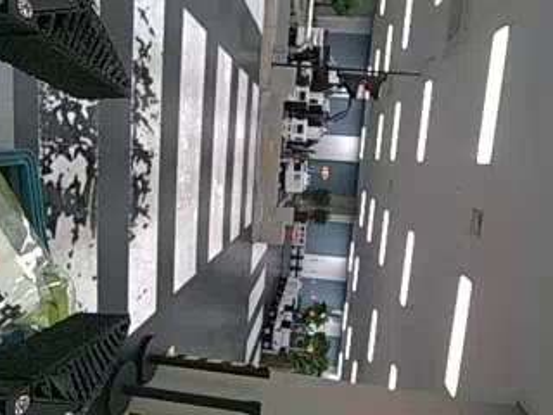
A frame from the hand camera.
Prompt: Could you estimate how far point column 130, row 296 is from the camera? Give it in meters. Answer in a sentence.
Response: It's about 2.35 metres away.

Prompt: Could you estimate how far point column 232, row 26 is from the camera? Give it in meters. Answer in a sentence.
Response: It's about 4.14 metres away.

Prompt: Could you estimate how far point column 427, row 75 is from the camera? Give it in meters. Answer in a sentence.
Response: It's about 6.03 metres away.

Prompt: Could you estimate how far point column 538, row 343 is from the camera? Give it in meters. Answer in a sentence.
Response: It's about 2.59 metres away.

